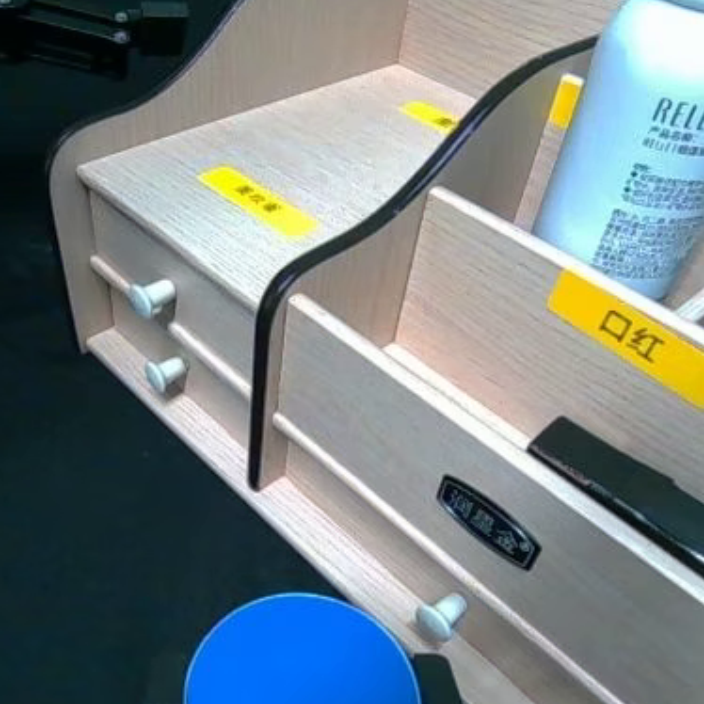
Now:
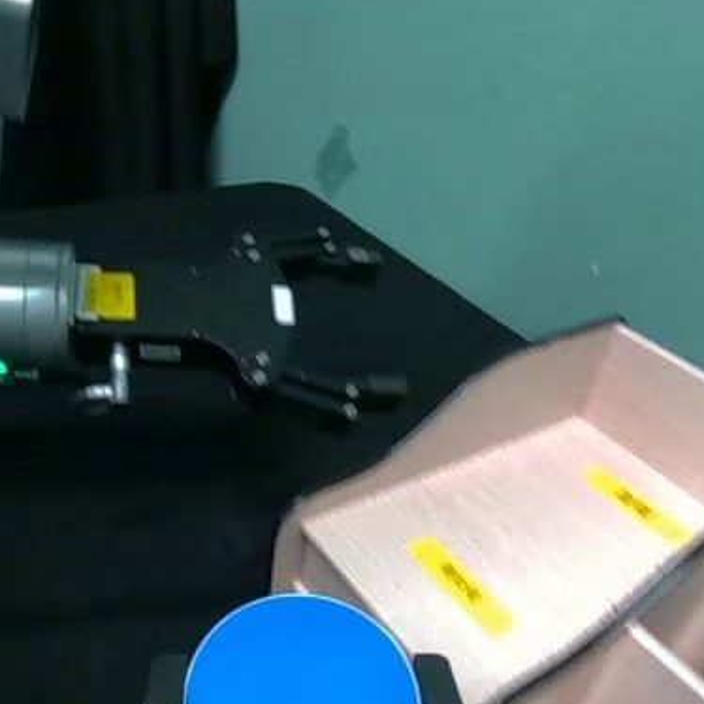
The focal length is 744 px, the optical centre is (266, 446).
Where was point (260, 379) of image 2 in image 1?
[5, 1]
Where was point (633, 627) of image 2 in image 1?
[433, 189]
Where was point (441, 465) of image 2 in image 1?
[239, 106]
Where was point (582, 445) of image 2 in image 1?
[399, 84]
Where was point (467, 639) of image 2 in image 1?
[263, 243]
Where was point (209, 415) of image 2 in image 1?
[10, 151]
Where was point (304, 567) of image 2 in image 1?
[95, 230]
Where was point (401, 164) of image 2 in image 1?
out of view
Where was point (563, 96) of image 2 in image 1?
out of view
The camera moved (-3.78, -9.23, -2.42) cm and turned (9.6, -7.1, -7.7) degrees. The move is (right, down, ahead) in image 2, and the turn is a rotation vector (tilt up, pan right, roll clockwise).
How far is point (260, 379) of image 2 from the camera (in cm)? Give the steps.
Same point in image 1: (5, 1)
Lens distortion: small
With the camera's turn undone = (5, 1) rotated by (-9.6, 7.1, 7.7) degrees = (168, 145)
Disparity in y = 145 − 379 = -234 px
Pixels from centre = 145 − 446 = -301 px
Depth = (focal length × move down − pixels from centre × move ahead) / disparity = (744 × (-9.23) − (-301) × (-2.42)) / (-234) = (-6867.12 − 728.42) / (-234) = -7595.54 / (-234) = 32.5 cm
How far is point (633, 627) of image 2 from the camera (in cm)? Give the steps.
Same point in image 1: (433, 189)
Lens distortion: small
With the camera's turn undone = (433, 189) rotated by (-9.6, 7.1, 7.7) degrees = (549, 345)
Disparity in y = 345 − 627 = -282 px
Pixels from centre = 345 − 446 = -101 px
Depth = (focal length × move down − pixels from centre × move ahead) / disparity = (744 × (-9.23) − (-101) × (-2.42)) / (-282) = (-6867.12 − 244.42) / (-282) = -7111.54 / (-282) = 25.2 cm
